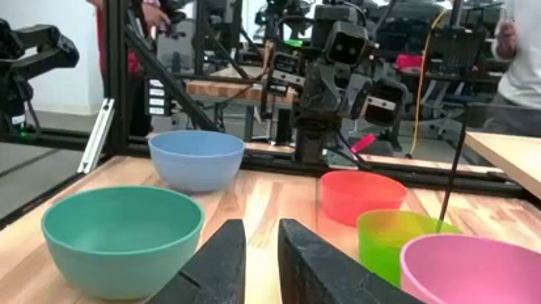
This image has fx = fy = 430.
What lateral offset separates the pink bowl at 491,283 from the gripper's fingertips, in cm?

right 23 cm

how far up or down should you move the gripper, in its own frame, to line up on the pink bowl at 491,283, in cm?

down 18 cm

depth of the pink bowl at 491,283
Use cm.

39 cm

